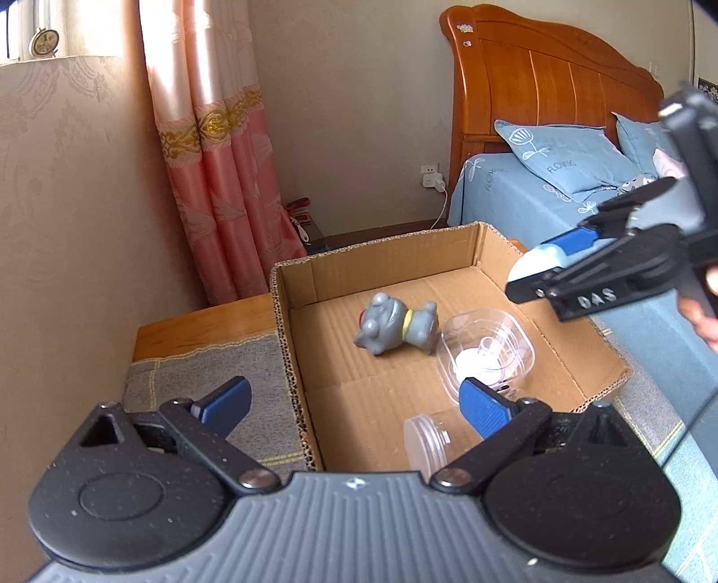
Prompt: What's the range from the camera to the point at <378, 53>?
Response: 98.2 centimeters

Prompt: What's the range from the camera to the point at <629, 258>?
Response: 12.4 centimeters

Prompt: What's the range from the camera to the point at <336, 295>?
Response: 37.4 centimeters

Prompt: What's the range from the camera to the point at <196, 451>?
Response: 6.8 centimeters

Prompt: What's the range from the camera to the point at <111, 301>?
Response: 31.0 centimeters

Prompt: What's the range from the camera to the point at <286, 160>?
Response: 117.1 centimeters

